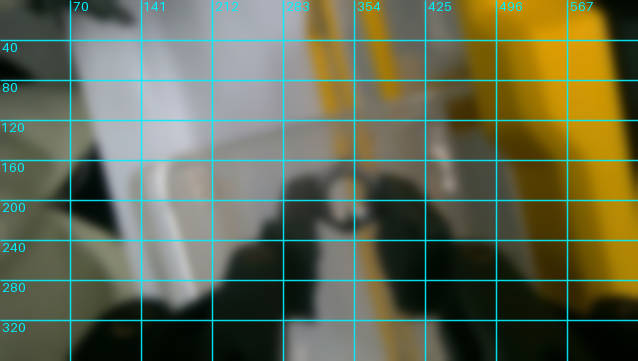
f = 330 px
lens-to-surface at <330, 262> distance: 376 millimeters
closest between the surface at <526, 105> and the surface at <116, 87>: the surface at <526, 105>
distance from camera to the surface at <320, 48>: 338 millimeters
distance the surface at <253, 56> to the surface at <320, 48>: 79 millimeters
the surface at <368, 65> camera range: 171 millimeters
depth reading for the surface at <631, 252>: 61 millimeters
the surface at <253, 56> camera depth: 363 millimeters
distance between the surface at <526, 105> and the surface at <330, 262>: 334 millimeters
